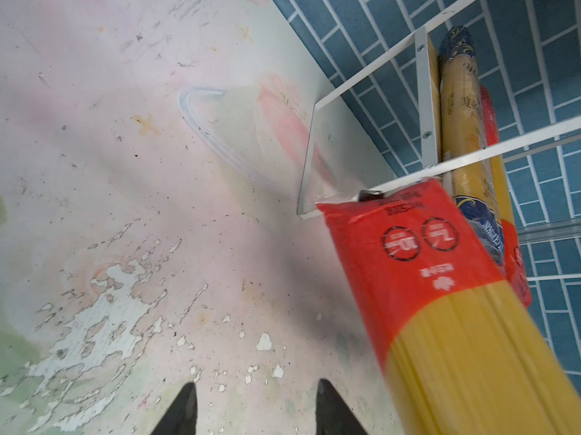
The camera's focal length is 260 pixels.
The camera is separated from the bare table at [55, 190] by 16.6 centimeters.
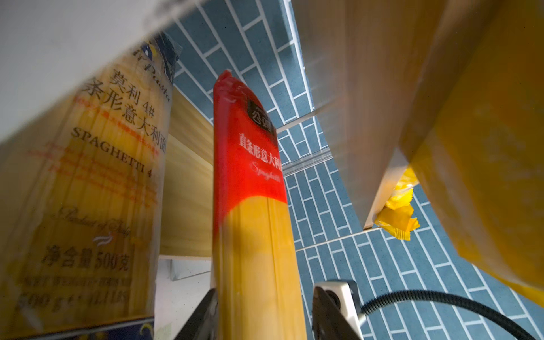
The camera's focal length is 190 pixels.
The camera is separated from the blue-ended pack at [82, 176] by 9.4 centimeters.
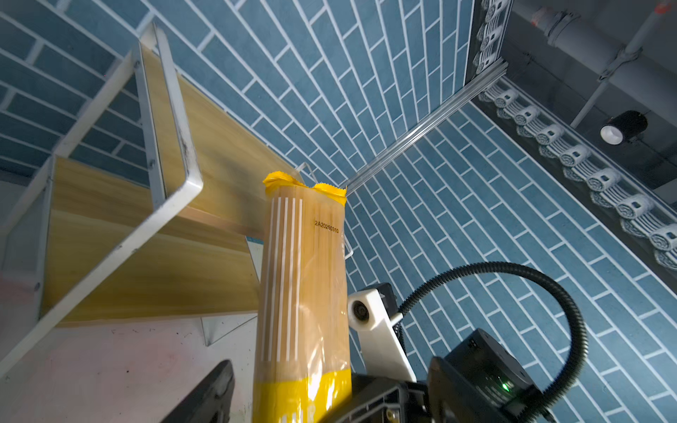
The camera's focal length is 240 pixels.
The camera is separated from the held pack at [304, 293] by 16.9 centimeters.
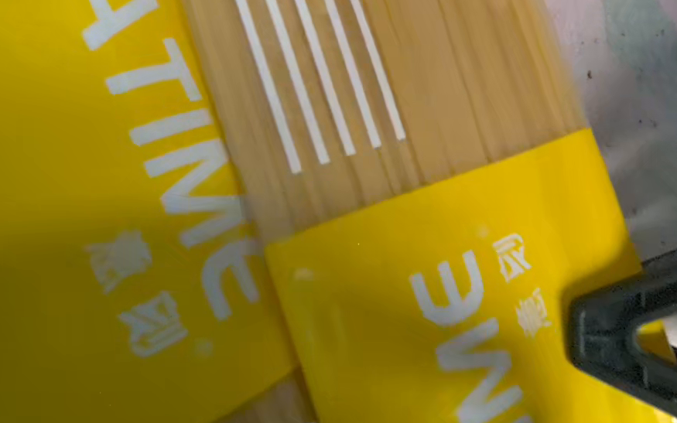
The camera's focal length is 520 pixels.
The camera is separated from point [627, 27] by 16.0 centimeters.
